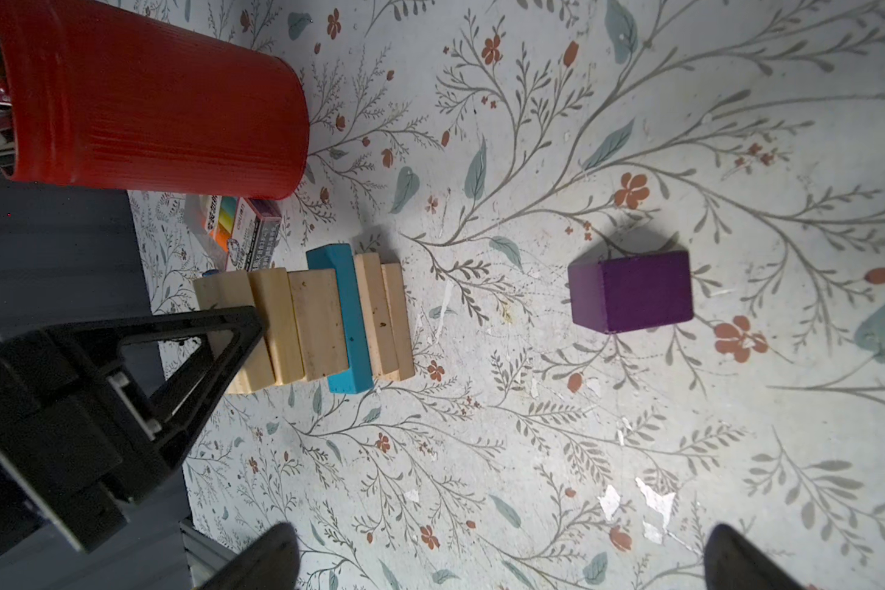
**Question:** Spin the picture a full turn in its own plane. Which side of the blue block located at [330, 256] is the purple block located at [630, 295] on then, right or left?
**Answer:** right

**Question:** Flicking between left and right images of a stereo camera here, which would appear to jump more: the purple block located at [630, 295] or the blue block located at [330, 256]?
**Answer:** the purple block

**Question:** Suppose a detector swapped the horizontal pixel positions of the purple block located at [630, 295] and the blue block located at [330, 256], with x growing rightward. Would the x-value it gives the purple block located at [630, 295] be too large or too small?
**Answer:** too small

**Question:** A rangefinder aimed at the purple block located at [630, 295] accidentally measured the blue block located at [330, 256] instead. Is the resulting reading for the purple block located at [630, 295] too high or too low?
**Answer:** too high

